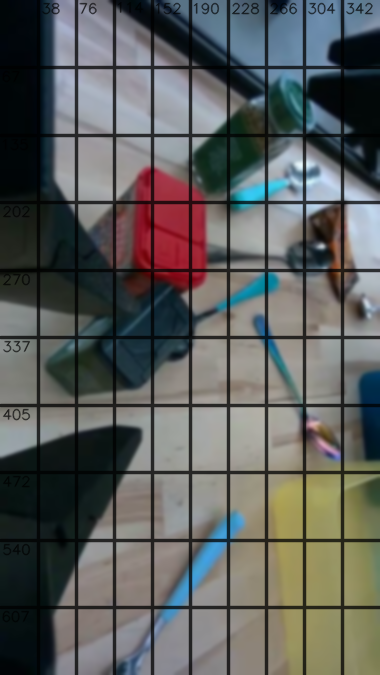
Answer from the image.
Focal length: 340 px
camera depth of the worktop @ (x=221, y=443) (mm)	292
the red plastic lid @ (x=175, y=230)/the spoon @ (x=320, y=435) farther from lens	spoon
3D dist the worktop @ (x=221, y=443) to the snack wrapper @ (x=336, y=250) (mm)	302
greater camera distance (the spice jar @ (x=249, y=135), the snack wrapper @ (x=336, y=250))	snack wrapper
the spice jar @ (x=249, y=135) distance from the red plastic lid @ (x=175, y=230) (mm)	145
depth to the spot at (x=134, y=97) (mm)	299
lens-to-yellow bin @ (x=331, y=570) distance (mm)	260
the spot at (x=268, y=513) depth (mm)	312
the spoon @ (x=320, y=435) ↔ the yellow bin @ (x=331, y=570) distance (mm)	128
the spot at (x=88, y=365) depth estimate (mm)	168
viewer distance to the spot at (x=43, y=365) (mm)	214
